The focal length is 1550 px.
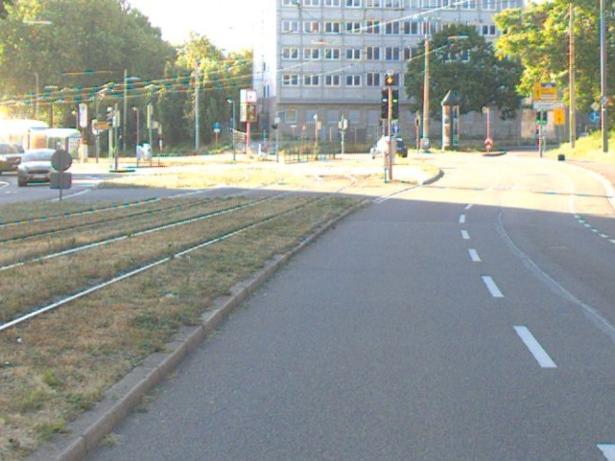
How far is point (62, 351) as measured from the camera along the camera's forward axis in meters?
11.1

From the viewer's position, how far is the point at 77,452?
25.3ft

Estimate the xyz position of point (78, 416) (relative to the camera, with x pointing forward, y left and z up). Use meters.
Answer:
(8.62, 1.25, -0.96)

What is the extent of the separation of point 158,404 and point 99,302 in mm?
4665

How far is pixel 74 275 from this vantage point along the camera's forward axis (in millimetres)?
17273

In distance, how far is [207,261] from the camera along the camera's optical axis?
20003mm

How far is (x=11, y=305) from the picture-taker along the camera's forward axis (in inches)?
544

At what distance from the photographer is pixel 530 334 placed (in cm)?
1398

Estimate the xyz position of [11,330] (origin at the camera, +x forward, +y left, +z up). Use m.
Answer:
(12.11, 2.26, -0.72)

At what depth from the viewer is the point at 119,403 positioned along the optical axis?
9.16m

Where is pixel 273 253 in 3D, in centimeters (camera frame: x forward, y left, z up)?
(2304, 48, -32)

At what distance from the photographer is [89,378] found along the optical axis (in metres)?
10.1

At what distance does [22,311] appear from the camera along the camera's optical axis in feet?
44.3
